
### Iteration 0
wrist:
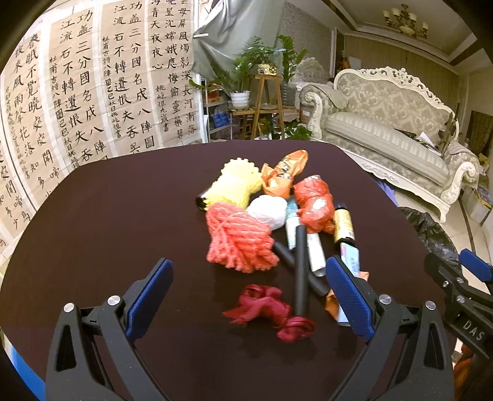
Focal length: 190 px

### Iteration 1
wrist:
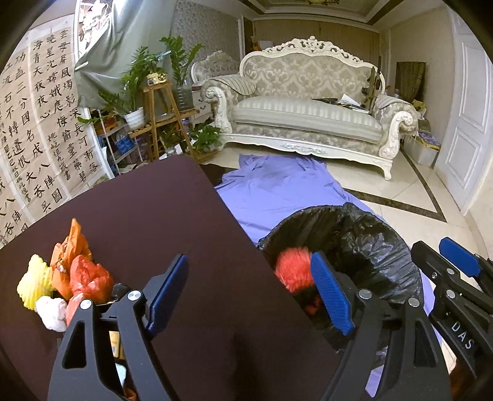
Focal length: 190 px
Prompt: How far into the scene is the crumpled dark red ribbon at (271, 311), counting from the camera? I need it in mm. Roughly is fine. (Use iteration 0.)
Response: roughly 124 mm


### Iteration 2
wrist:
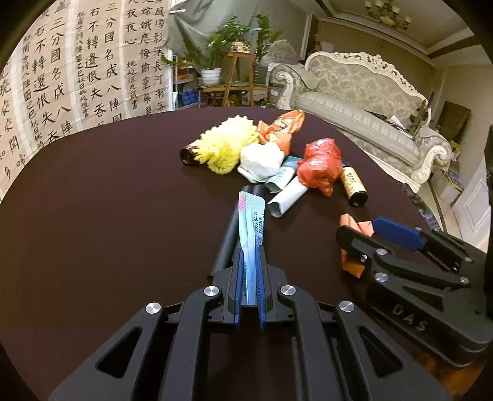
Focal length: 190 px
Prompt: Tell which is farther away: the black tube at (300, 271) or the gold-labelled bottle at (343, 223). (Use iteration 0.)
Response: the gold-labelled bottle

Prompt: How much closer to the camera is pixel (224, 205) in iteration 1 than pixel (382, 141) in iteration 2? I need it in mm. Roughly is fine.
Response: 992 mm


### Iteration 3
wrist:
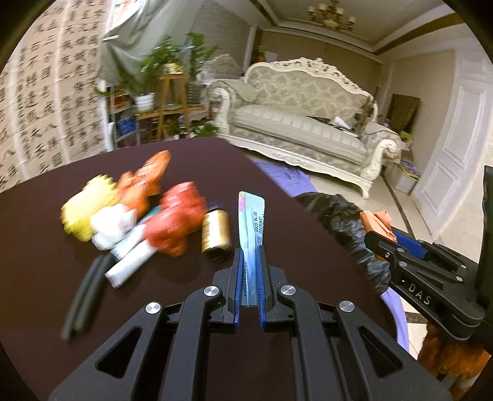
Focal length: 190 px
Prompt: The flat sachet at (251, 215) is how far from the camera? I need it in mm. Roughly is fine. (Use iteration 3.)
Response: roughly 139 mm

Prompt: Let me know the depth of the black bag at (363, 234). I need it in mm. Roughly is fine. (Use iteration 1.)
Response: roughly 297 mm


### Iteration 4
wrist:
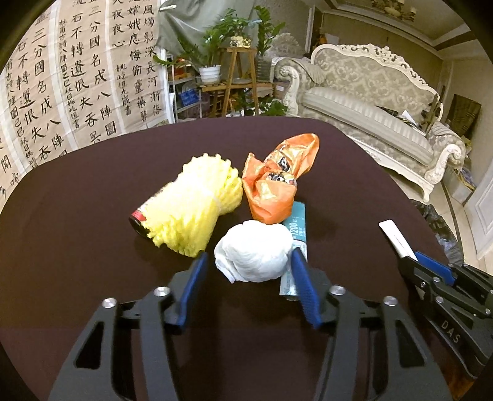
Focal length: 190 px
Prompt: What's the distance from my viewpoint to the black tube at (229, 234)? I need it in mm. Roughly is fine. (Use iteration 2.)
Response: roughly 143 mm

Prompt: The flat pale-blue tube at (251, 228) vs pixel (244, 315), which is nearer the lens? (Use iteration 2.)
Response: pixel (244, 315)


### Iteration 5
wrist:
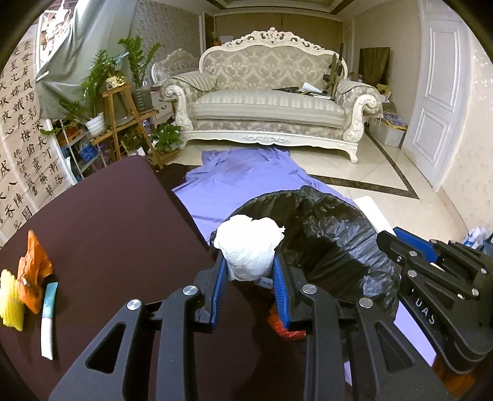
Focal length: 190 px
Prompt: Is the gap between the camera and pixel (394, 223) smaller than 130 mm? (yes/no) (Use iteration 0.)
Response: no

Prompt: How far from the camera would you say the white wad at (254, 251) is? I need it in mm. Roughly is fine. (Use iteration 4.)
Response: roughly 103 mm

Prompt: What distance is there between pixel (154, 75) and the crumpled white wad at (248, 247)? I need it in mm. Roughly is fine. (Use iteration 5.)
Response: roughly 3204 mm

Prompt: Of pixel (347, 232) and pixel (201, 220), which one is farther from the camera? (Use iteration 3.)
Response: pixel (347, 232)

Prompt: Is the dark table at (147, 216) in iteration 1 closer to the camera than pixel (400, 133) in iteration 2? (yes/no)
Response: yes

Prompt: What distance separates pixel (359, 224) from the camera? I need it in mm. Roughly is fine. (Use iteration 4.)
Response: roughly 164 mm

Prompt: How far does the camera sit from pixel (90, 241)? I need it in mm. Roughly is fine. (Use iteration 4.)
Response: roughly 129 mm

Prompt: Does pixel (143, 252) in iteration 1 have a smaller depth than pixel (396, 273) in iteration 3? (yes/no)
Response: no

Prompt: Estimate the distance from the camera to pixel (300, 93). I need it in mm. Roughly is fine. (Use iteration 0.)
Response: roughly 1544 mm

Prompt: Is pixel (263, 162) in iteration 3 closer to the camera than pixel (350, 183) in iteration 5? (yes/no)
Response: no

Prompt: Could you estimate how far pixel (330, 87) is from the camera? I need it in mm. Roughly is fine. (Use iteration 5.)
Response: roughly 1401 mm

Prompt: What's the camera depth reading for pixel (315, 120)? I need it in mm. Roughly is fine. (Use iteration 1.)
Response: roughly 1250 mm

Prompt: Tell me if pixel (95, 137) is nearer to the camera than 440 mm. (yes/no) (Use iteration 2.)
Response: yes

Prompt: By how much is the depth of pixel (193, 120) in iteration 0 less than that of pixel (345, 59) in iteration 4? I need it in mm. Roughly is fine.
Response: 236 mm

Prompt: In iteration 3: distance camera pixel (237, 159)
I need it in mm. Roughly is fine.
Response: roughly 352 mm

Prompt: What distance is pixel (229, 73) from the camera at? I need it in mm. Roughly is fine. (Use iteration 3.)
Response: roughly 2997 mm

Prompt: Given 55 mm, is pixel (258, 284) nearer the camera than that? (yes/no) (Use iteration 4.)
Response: no

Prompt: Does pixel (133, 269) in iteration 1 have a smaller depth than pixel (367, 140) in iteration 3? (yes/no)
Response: yes

